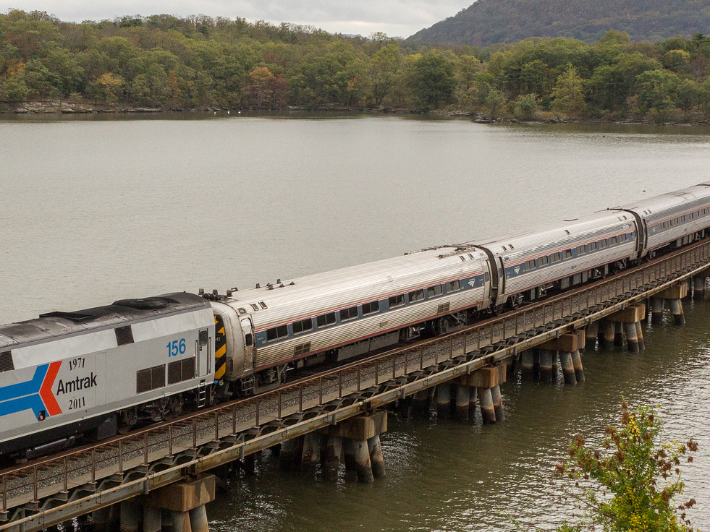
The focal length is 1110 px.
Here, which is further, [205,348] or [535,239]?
[535,239]

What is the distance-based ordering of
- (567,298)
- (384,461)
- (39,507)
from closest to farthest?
(39,507)
(384,461)
(567,298)

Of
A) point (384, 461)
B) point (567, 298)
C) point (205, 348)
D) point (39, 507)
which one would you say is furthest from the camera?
point (567, 298)

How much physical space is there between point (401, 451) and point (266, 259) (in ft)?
117

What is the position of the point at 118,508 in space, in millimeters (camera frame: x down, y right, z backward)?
(7403, -7192, -33241)

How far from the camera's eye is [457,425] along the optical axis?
47265 millimetres

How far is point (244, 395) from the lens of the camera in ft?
128

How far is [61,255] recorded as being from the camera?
77.5m

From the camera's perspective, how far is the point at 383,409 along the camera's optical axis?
132 feet

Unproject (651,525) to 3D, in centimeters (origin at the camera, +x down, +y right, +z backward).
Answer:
(496, 562, -2193)

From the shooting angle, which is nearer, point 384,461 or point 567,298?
point 384,461

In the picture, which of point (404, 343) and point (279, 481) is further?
point (404, 343)

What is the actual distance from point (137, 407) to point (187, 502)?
3.84m

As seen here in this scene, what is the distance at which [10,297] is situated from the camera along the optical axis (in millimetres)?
63841

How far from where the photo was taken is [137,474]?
30.4 meters

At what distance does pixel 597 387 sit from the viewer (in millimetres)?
54417

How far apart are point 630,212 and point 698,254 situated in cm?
615

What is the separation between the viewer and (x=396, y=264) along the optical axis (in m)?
47.9

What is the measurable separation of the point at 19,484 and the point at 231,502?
10.9 m

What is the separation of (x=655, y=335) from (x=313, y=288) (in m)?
30.5

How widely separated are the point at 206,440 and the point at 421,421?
54.2ft

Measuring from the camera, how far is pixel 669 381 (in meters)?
56.0

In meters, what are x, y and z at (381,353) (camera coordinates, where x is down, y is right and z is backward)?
(3.58, 1.05, -45.47)
